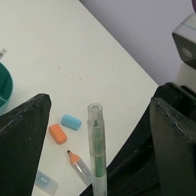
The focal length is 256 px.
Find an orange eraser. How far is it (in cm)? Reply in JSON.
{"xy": [57, 134], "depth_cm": 52.4}
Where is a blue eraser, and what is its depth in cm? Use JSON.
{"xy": [71, 122], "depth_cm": 56.0}
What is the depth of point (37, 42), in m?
0.70
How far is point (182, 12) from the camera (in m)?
0.78
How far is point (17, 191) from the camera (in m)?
0.10
